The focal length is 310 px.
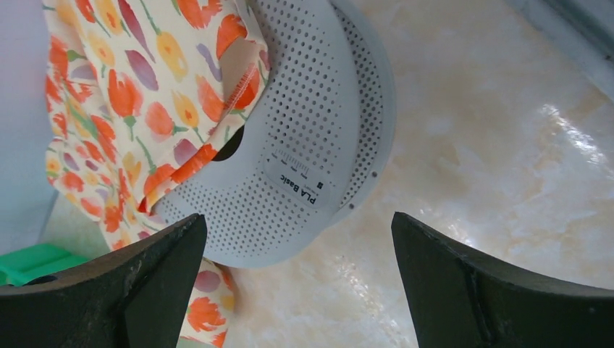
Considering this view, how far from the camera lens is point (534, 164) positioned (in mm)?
172

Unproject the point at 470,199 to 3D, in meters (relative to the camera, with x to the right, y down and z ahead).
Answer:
(0.100, 0.014, 0.192)

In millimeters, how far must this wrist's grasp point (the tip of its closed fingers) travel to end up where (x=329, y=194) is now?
25

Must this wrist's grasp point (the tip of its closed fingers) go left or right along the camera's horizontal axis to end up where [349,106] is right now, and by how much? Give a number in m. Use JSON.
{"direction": "right", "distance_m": 0.024}

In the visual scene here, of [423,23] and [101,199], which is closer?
[423,23]

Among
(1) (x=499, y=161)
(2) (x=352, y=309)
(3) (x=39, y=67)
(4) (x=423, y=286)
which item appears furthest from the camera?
(3) (x=39, y=67)

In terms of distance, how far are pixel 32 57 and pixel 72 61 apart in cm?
13.1

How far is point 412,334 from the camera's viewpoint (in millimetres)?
227

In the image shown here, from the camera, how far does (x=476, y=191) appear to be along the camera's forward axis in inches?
7.44

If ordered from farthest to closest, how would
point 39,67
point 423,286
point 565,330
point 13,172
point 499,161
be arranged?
point 13,172 → point 39,67 → point 499,161 → point 423,286 → point 565,330

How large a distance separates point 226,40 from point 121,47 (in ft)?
0.41

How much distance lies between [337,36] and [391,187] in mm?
110

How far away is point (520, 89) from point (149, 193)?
24.5 cm

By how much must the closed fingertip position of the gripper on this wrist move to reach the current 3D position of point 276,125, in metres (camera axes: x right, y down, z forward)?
(-0.013, -0.049, 0.024)

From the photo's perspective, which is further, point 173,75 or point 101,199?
point 101,199

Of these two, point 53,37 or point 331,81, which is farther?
point 53,37

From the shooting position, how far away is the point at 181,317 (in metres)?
0.12

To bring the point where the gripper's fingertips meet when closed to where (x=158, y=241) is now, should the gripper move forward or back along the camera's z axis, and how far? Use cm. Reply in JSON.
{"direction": "back", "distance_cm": 4.5}

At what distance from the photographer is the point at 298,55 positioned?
15.9cm

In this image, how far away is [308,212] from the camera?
6.86 inches

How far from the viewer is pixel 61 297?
0.06 metres

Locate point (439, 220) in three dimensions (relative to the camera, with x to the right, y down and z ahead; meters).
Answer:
(0.086, 0.029, 0.203)

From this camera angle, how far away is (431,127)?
0.641 ft

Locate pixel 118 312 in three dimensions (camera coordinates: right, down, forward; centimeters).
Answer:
(-4.8, 3.5, 7.9)

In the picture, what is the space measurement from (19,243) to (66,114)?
16.26 inches

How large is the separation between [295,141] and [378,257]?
11.5 centimetres

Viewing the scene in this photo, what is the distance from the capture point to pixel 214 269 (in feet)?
0.98
